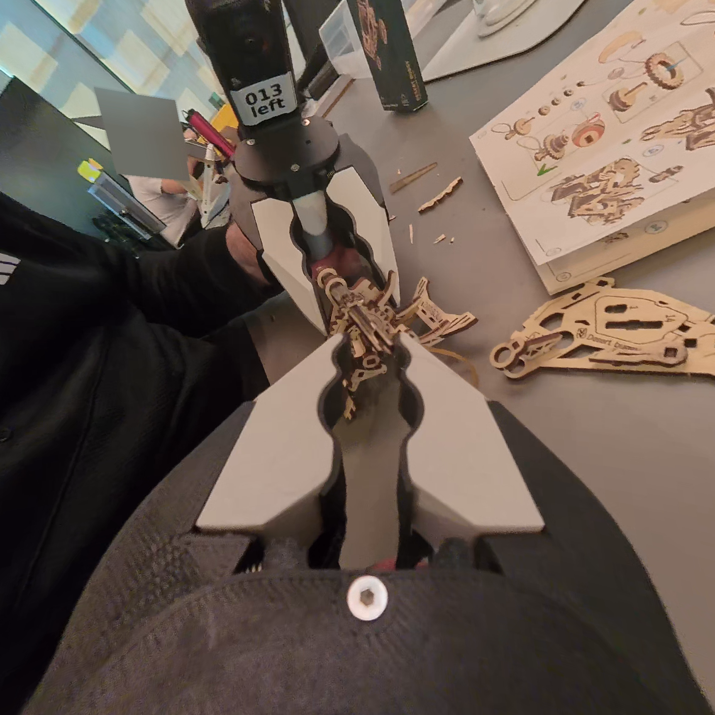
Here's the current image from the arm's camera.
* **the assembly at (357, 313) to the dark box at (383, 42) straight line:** 38.8 centimetres
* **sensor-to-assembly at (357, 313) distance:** 17.3 centimetres
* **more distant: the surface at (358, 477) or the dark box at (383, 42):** The dark box at (383, 42)
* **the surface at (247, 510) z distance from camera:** 6.6 centimetres
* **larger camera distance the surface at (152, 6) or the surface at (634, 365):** The surface at (152, 6)
